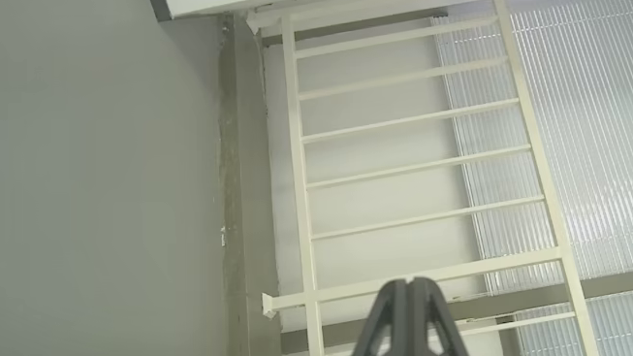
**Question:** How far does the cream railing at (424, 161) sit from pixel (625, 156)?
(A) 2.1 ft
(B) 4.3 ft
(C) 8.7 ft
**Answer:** (A)

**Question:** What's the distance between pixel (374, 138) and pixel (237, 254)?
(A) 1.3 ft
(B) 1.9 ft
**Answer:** (B)

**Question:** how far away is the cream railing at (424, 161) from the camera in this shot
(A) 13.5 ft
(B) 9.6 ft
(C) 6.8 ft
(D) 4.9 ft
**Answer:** (D)

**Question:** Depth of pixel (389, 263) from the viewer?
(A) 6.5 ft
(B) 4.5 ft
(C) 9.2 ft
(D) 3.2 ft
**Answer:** (B)

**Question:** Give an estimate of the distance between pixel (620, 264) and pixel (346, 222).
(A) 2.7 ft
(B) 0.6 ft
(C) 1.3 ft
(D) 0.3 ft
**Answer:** (A)

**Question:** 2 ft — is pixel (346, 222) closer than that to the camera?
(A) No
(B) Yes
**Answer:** (A)

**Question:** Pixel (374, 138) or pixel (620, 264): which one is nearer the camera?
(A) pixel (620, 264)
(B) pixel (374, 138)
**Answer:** (A)

